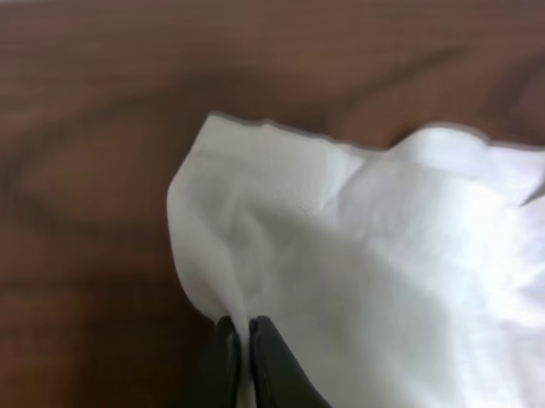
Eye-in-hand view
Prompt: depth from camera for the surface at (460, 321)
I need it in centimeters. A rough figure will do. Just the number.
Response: 11

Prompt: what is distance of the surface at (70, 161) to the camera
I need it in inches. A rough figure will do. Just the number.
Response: 5

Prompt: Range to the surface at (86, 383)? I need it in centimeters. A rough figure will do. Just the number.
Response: 10

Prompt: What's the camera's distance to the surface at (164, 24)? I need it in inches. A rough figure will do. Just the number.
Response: 7

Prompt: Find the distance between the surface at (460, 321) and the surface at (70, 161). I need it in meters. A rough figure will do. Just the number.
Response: 0.14

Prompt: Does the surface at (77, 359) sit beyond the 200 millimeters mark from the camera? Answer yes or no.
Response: no

